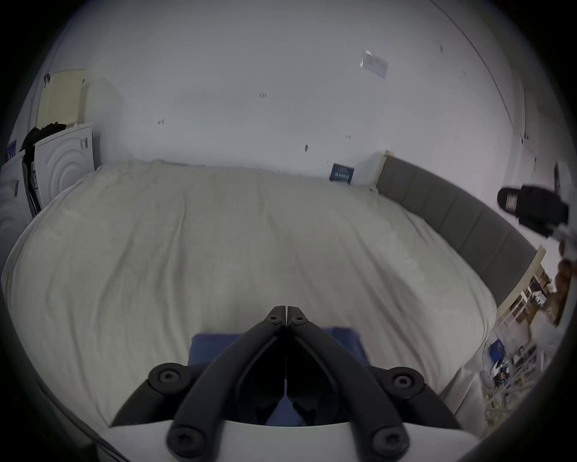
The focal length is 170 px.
Quick one: depth of the spot at pixel (x=342, y=88), in mm? Leave out the unit.
830
How much further away from here is the spot at pixel (x=376, y=197) than the spot at pixel (x=363, y=283), in mm? Leave out the unit.
611
Which of the spot at pixel (x=303, y=107) and the spot at pixel (x=169, y=196) is at the front, depth-wise?
spot at pixel (x=169, y=196)
